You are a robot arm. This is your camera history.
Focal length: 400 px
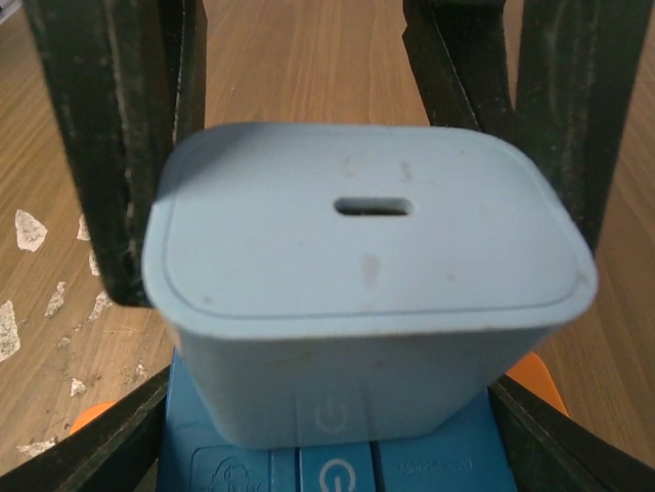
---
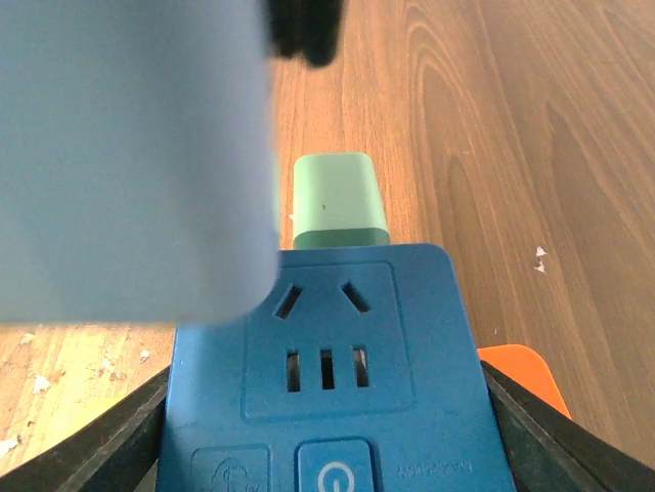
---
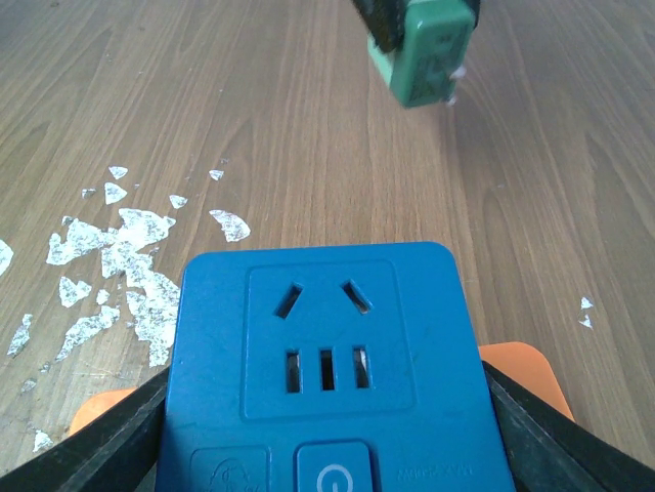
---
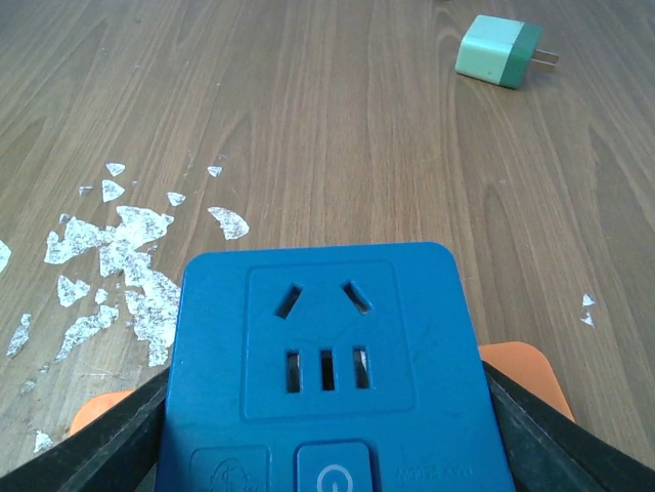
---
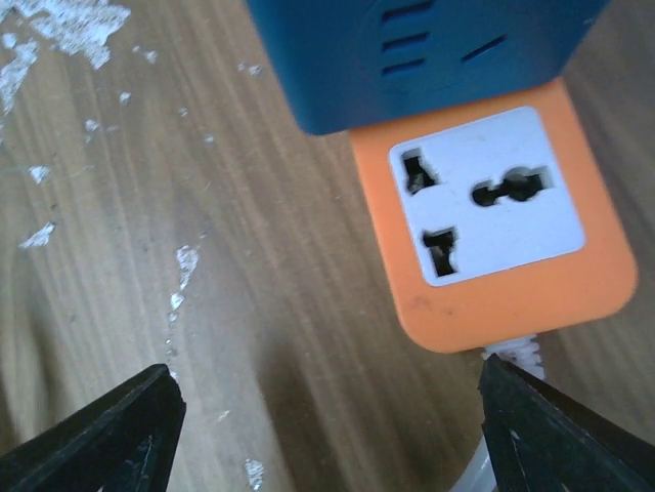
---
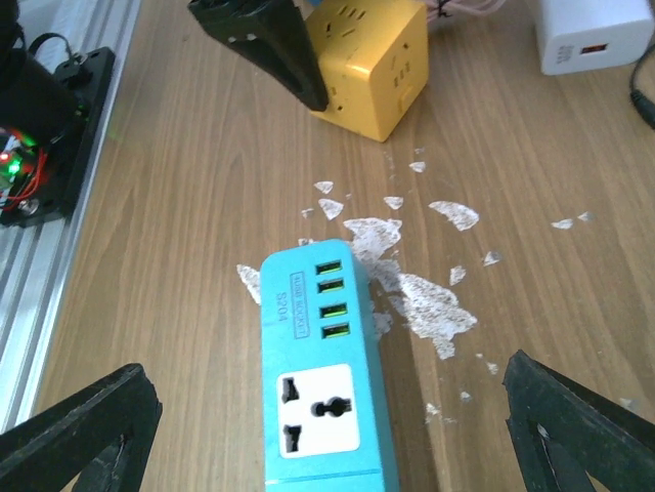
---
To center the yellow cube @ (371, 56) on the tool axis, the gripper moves 2 cm to the right and 7 cm up.
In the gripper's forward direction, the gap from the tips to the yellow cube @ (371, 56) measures 16 cm.
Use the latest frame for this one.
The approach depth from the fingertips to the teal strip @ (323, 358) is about 6 cm.
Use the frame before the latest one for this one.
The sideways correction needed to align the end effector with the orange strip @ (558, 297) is 5 cm to the right.
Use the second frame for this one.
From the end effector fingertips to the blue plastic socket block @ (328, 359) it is 2 cm.
